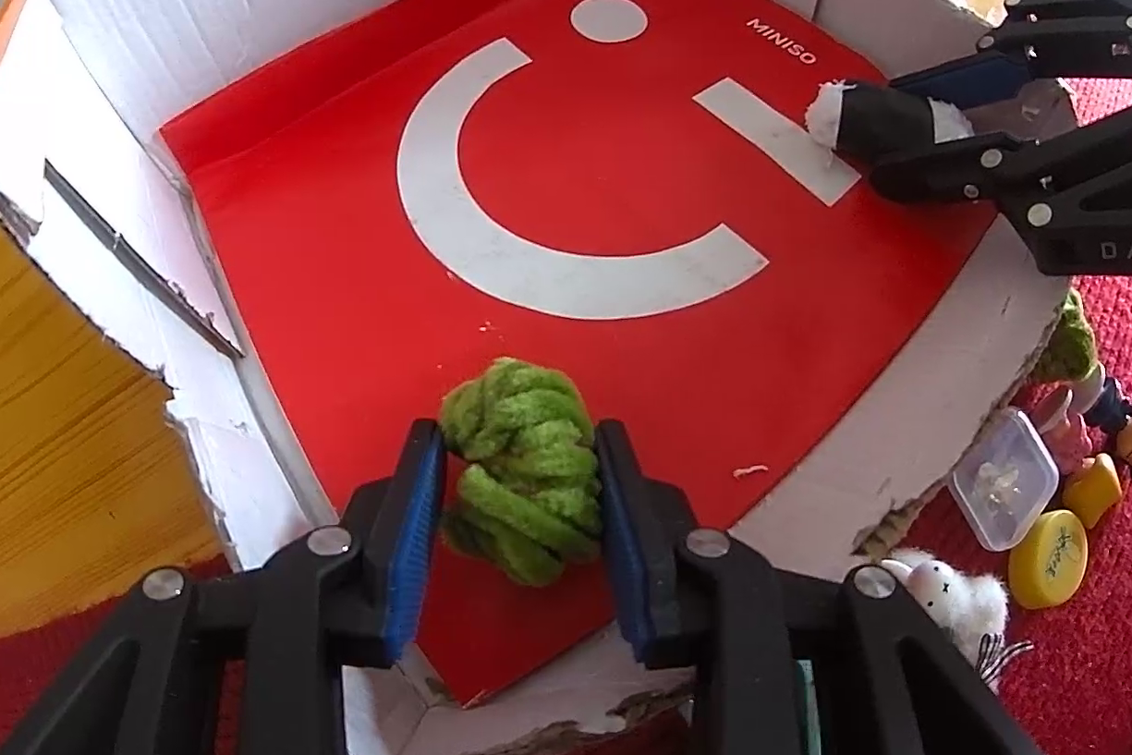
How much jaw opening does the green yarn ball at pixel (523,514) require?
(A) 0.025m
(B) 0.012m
A
